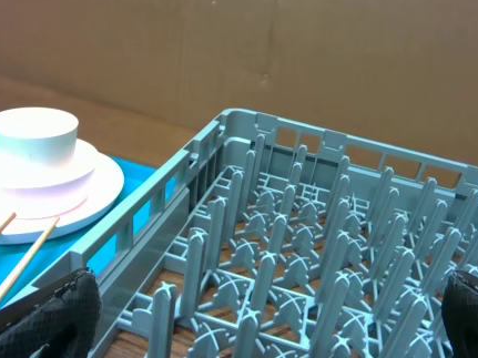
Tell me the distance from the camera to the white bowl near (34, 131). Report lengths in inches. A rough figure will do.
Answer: 13
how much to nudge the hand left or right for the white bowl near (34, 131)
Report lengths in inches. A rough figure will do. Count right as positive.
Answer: -9
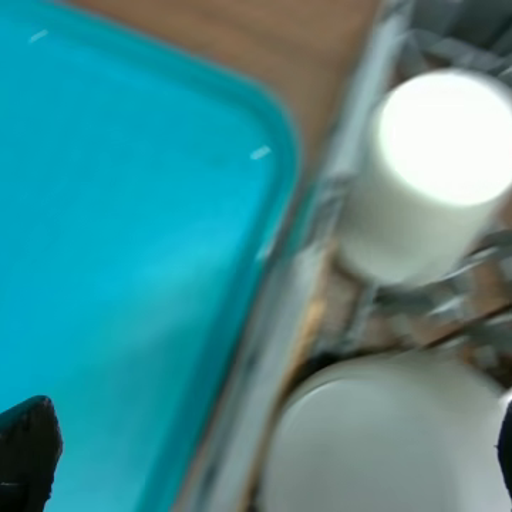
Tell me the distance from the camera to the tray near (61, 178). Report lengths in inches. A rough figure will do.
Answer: 10
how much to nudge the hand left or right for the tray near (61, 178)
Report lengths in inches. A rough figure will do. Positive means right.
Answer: -5
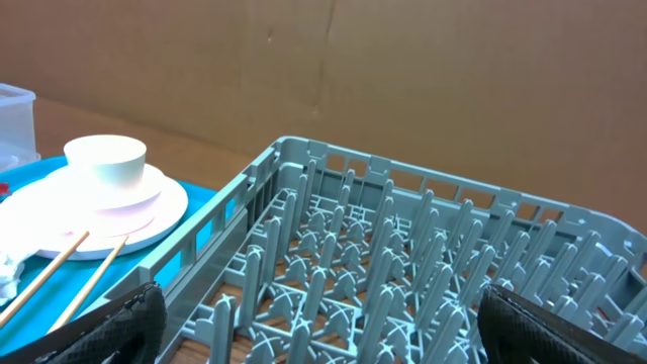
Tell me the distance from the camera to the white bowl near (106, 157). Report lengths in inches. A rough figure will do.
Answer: 13
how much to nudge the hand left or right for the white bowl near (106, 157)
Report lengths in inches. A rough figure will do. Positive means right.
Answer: -9
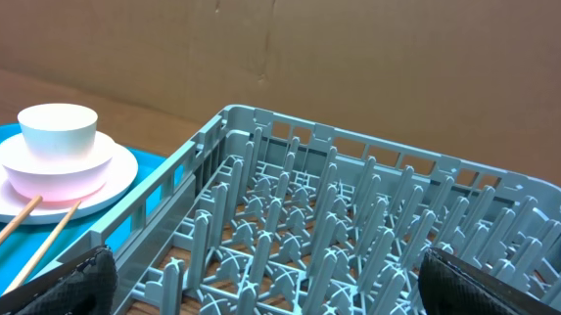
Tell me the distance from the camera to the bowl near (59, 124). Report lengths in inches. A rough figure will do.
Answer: 13
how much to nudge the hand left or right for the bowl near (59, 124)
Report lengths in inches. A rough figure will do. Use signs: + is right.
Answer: -9
